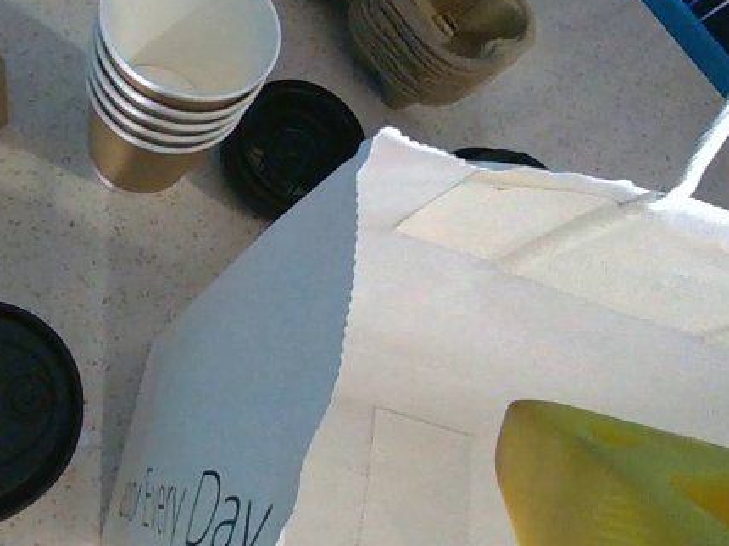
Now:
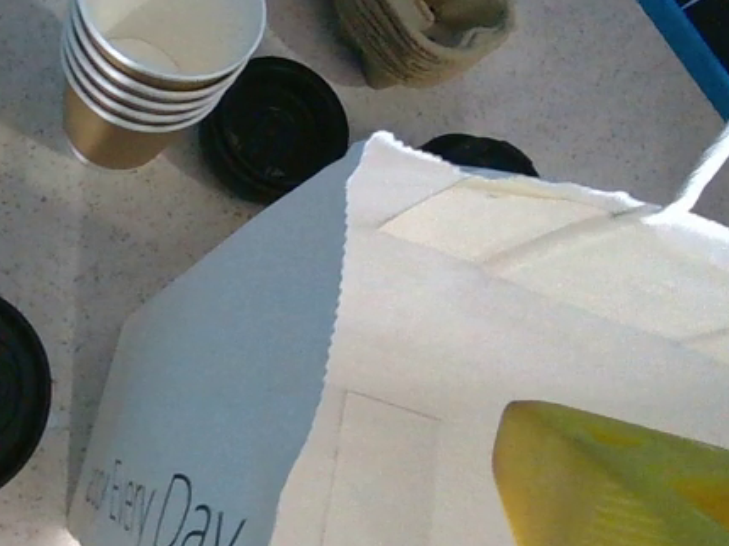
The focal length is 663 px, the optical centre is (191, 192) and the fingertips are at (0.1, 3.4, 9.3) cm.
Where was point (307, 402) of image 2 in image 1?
[323, 389]
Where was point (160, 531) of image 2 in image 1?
[191, 526]
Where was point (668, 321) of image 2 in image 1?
[688, 314]
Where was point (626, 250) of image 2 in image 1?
[636, 240]
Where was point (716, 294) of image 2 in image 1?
out of view
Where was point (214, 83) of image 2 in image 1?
[233, 103]
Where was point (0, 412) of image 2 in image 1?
[34, 425]
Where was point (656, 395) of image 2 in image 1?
[687, 397]
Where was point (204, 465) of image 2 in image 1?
[232, 461]
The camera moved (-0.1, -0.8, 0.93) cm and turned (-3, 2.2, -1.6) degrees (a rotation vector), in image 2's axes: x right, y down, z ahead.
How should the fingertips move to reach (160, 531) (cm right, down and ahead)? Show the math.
In image 1: (191, 526)
Lens distortion: small
Without the rotation = (191, 526) rotated by (3, -2.2, 1.6) degrees = (157, 483)
Shift in y = 483 - 531 = -48 px
Pixels from centre = 483 - 192 = 291 px
Depth = (focal length * move down - pixels from centre * move ahead) / shift = (663 * (-0.8) - 291 * 0.93) / (-48) = (-530.4 - 270.63) / (-48) = -801.03 / (-48) = 16.7 cm
Right of the camera = (x - centre x) * depth / focal length = (160 - 191) * 16.7 / 663 = -0.8 cm
Down from the camera = (y - centre y) * depth / focal length = (531 - 192) * 16.7 / 663 = 8.5 cm
From the fingertips = (right, down, depth) - fingertips = (-0.8, 8.5, 16.7) - (0.1, 3.4, 9.3) = (-0.9, 5.1, 7.4) cm
Between the fingers? no
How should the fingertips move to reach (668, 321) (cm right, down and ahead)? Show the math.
In image 1: (688, 314)
Lens distortion: small
Without the rotation = (688, 314) rotated by (3, -2.2, 1.6) degrees = (642, 289)
Shift in y = 289 - 321 = -32 px
Pixels from centre = 289 - 192 = 97 px
Depth = (focal length * move down - pixels from centre * move ahead) / shift = (663 * (-0.8) - 97 * 0.93) / (-32) = (-530.4 - 90.21) / (-32) = -620.61 / (-32) = 19.4 cm
Right of the camera: about 14.2 cm
Down from the camera: about 3.8 cm
From the fingertips = (right, down, depth) - fingertips = (14.2, 3.8, 19.4) - (0.1, 3.4, 9.3) = (14.1, 0.4, 10.1) cm
Between the fingers? no
